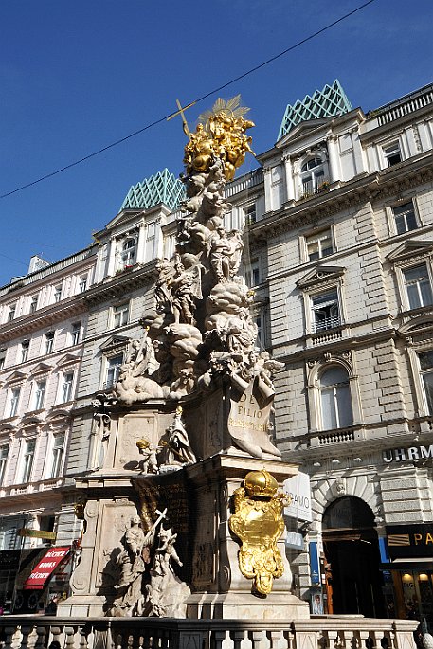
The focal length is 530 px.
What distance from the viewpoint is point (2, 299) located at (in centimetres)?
4041

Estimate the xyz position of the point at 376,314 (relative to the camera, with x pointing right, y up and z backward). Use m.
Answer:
(6.44, 0.42, -21.25)

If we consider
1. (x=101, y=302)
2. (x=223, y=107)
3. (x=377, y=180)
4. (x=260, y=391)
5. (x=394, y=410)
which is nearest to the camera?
(x=260, y=391)

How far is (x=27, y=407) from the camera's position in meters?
33.1

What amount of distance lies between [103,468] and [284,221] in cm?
1880

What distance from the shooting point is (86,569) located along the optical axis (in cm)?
894

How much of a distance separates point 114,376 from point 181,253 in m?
18.0

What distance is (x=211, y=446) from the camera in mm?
9133

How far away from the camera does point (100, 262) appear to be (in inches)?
1373

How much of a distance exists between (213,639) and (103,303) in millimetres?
28734

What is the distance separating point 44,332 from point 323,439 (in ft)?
73.8

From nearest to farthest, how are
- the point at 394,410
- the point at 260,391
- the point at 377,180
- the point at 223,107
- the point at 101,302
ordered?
the point at 260,391 < the point at 223,107 < the point at 394,410 < the point at 377,180 < the point at 101,302

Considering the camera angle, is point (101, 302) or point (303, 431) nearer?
point (303, 431)

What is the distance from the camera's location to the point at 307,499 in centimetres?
1934

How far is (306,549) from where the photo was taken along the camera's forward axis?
19.4 m

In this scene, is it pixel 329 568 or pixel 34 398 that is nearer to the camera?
pixel 329 568

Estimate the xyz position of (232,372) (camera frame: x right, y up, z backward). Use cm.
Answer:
(27, -82, -902)

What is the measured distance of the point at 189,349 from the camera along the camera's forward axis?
1073 centimetres

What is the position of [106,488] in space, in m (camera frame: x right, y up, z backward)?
(-1.98, -2.95, -9.52)

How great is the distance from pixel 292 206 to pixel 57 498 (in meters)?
19.5

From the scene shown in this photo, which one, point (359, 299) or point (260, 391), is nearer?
point (260, 391)

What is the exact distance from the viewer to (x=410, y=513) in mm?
17688

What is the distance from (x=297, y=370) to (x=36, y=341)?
67.9 feet
